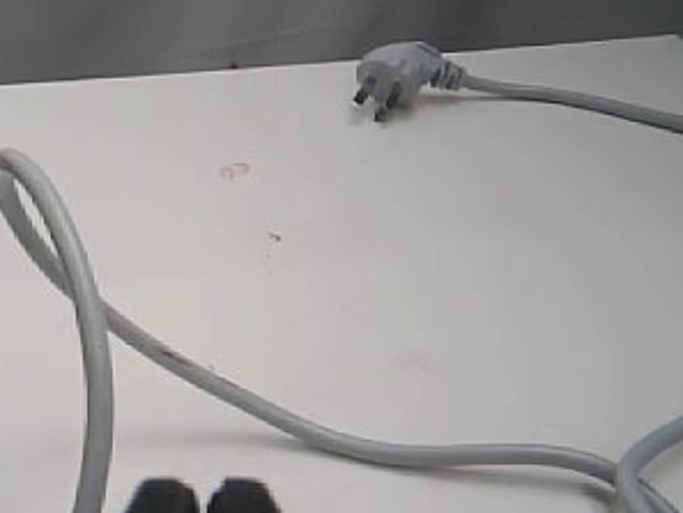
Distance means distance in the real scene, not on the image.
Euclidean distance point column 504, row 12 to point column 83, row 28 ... 36.1 centimetres.
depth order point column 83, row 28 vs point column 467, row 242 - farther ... Point column 83, row 28.
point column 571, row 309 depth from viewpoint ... 48.0 centimetres.
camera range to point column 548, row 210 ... 54.7 centimetres.
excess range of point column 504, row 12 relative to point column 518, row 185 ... 44.6 centimetres.
